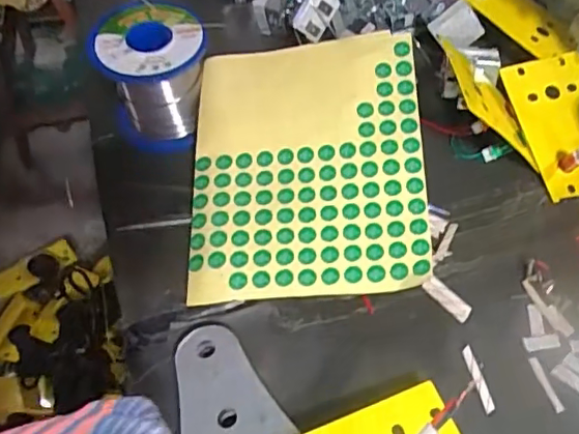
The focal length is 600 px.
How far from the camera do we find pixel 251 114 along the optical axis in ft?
1.20

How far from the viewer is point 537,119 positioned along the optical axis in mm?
373

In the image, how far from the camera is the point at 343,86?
0.35m

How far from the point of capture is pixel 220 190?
349 millimetres

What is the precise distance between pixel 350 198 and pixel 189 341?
0.11 meters

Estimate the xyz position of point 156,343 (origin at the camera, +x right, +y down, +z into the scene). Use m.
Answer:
(-0.066, 0.064, 0.319)

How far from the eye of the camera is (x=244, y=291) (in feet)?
1.06

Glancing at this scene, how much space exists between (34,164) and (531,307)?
1393 mm

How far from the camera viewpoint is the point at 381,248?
12.49 inches

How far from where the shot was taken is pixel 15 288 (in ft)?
3.55

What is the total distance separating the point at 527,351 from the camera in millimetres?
301

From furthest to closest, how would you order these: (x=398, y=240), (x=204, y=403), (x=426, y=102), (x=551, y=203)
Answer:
1. (x=426, y=102)
2. (x=551, y=203)
3. (x=398, y=240)
4. (x=204, y=403)

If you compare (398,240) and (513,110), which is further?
(513,110)

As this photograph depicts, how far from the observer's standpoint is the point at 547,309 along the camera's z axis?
12.25 inches

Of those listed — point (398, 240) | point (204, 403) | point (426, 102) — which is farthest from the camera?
point (426, 102)

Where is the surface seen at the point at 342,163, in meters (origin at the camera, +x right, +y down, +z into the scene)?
(0.030, -0.031, 0.340)

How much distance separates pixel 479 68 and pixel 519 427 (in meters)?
0.22

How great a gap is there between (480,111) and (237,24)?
22.5 centimetres

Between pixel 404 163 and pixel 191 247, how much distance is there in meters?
0.13

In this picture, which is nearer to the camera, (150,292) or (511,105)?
(150,292)

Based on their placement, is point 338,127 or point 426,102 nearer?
point 338,127

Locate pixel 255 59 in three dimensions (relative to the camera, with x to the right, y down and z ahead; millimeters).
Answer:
(-21, -98, 379)

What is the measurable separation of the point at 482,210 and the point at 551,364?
0.10m
